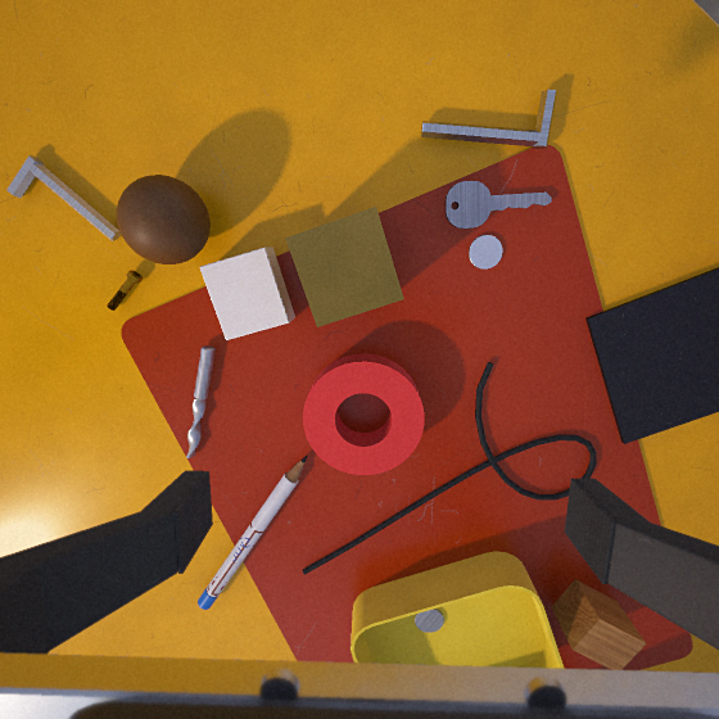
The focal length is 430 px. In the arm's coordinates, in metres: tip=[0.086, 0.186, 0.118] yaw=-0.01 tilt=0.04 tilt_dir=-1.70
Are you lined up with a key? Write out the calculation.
Key: pixel (482, 203)
Where the gripper would land: (379, 377)
Offset right in the picture ≈ 0.052 m
Offset up in the picture ≈ 0.092 m
Picture right, in the arm's axes = (cos(yaw), sin(yaw)) = (cos(-0.01), sin(-0.01)) = (1.000, -0.010)
Picture up, in the arm's axes = (-sin(yaw), cos(yaw)) = (0.010, 1.000)
Move = offset right × picture right + offset up × picture up = 0.052 × (1.000, -0.010) + 0.092 × (0.010, 1.000) = (0.053, 0.091) m
New position = tip + move = (0.086, 0.186) + (0.053, 0.091) = (0.139, 0.277) m
Distance to move = √(0.053² + 0.091²) = 0.105 m
Lined up (within 0.02 m)? 0.105 ≥ 0.02, so no
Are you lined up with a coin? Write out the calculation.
Coin: pixel (485, 252)
Where the gripper would land: (379, 377)
Offset right in the picture ≈ 0.057 m
Offset up in the picture ≈ 0.067 m
Picture right, in the arm's axes = (cos(yaw), sin(yaw)) = (cos(-0.01), sin(-0.01)) = (1.000, -0.010)
Picture up, in the arm's axes = (-sin(yaw), cos(yaw)) = (0.010, 1.000)
Move = offset right × picture right + offset up × picture up = 0.057 × (1.000, -0.010) + 0.067 × (0.010, 1.000) = (0.058, 0.066) m
New position = tip + move = (0.086, 0.186) + (0.058, 0.066) = (0.144, 0.252) m
Distance to move = √(0.058² + 0.066²) = 0.088 m
Lined up (within 0.02 m)? 0.088 ≥ 0.02, so no
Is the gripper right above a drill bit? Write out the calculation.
Drill bit: pixel (200, 396)
Where the gripper would land: (379, 377)
Offset right in the picture ≈ -0.103 m
Offset up in the picture ≈ -0.016 m
Picture right, in the arm's axes = (cos(yaw), sin(yaw)) = (cos(-0.01), sin(-0.01)) = (1.000, -0.010)
Picture up, in the arm's axes = (-sin(yaw), cos(yaw)) = (0.010, 1.000)
Move = offset right × picture right + offset up × picture up = -0.103 × (1.000, -0.010) + (-0.016) × (0.010, 1.000) = (-0.103, -0.015) m
New position = tip + move = (0.086, 0.186) + (-0.103, -0.015) = (-0.017, 0.171) m
Distance to move = √((-0.103)² + (-0.015)²) = 0.104 m
Lined up (within 0.02 m)? 0.104 ≥ 0.02, so no
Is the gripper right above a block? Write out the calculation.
Block: pixel (346, 267)
Where the gripper would land: (379, 377)
Offset right in the picture ≈ -0.017 m
Offset up in the picture ≈ 0.060 m
Picture right, in the arm's axes = (cos(yaw), sin(yaw)) = (cos(-0.01), sin(-0.01)) = (1.000, -0.010)
Picture up, in the arm's axes = (-sin(yaw), cos(yaw)) = (0.010, 1.000)
Move = offset right × picture right + offset up × picture up = -0.017 × (1.000, -0.010) + 0.060 × (0.010, 1.000) = (-0.016, 0.060) m
New position = tip + move = (0.086, 0.186) + (-0.016, 0.060) = (0.070, 0.246) m
Distance to move = √((-0.016)² + 0.060²) = 0.062 m
Lined up (within 0.02 m)? 0.062 ≥ 0.02, so no
